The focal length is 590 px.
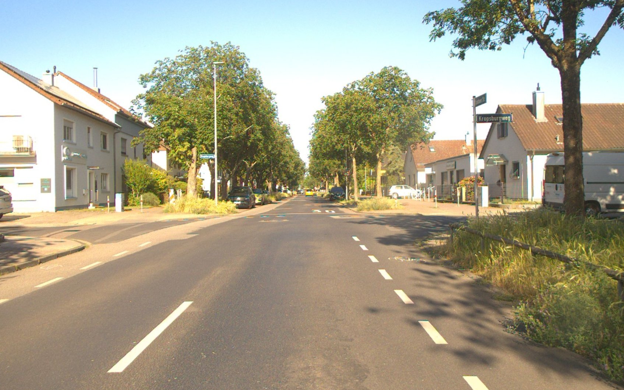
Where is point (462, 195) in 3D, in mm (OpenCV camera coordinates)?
(9643, 0, 37884)

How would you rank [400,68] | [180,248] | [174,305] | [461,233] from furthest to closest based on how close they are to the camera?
[400,68]
[180,248]
[461,233]
[174,305]

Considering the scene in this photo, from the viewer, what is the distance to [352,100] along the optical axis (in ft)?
114

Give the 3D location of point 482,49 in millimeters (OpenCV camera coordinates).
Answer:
(4181, -3408, 14421)

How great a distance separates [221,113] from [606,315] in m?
34.1

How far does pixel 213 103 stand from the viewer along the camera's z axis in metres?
38.3

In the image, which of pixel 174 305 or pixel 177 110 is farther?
pixel 177 110

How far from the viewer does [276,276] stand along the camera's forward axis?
970 centimetres

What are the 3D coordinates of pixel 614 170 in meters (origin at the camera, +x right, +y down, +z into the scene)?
(11.19, -0.88, 21.74)

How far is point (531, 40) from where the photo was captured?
12.2 m

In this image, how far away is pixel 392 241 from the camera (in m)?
15.4

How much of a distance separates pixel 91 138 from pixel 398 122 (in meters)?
21.7

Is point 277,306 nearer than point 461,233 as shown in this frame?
Yes

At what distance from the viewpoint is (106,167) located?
4483cm

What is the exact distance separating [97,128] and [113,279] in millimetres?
35035

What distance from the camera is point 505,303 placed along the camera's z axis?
776cm

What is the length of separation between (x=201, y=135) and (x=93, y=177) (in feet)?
30.8

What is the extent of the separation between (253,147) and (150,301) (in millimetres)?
45551

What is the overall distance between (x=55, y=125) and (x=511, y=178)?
2772 cm

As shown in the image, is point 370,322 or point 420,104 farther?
point 420,104

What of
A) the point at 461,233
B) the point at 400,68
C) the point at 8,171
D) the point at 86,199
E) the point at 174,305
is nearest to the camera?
the point at 174,305

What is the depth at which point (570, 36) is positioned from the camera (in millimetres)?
11635

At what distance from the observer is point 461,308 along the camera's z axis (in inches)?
289
